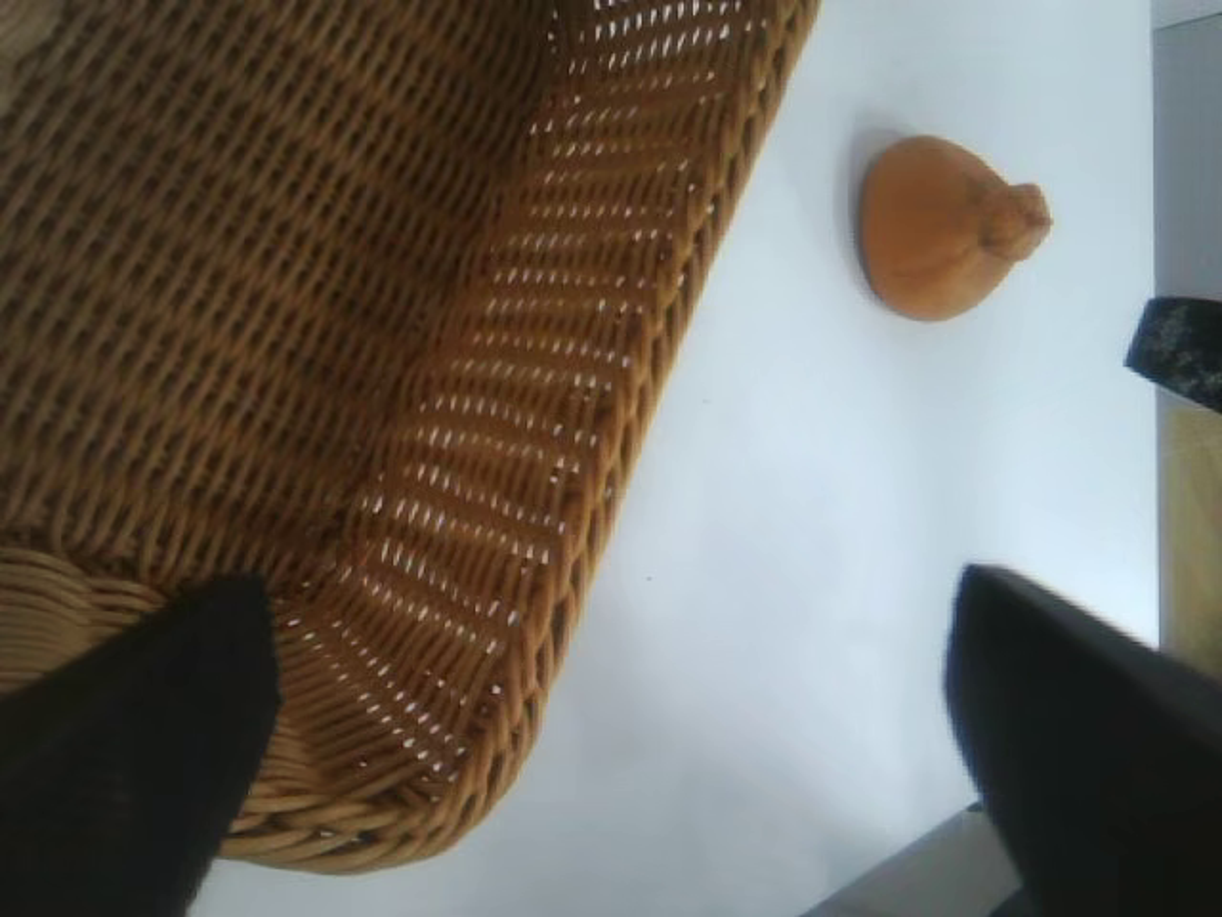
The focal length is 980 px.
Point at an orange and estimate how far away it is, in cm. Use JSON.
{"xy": [946, 228], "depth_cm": 43.4}
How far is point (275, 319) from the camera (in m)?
0.269
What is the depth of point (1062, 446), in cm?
58.4
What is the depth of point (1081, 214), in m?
0.577
